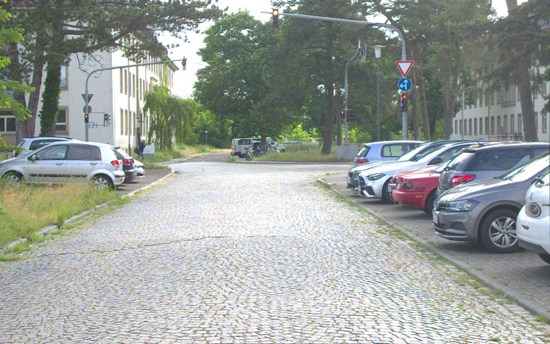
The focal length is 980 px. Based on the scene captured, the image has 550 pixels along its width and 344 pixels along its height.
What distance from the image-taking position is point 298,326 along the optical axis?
7979 millimetres

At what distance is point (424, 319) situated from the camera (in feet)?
27.4

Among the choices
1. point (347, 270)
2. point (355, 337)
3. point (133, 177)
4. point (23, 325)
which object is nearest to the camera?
point (355, 337)

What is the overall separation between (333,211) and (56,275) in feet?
34.4

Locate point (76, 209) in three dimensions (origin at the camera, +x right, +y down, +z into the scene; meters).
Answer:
(-3.95, 0.83, 19.71)

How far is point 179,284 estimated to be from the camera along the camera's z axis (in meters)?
10.4

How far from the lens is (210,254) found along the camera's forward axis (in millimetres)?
12792

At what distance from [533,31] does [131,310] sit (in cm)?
2305

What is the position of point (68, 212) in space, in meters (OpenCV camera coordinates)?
(-3.73, 0.81, 17.92)

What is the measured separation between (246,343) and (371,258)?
227 inches

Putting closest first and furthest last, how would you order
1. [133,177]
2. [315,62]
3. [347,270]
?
[347,270]
[133,177]
[315,62]

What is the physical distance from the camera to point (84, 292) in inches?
391

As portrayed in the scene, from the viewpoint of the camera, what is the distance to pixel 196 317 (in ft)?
27.4

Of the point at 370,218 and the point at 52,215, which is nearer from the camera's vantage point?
the point at 52,215

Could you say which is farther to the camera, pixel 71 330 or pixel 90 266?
pixel 90 266

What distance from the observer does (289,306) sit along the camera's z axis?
29.1ft

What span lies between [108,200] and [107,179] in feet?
14.7

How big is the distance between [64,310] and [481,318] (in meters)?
3.70

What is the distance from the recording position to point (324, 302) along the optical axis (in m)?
9.12

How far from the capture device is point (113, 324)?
810 cm

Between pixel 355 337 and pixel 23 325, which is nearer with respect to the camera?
pixel 355 337

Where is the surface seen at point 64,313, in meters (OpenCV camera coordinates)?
(-1.84, 1.27, 8.66)

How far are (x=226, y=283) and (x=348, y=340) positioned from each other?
10.1 feet
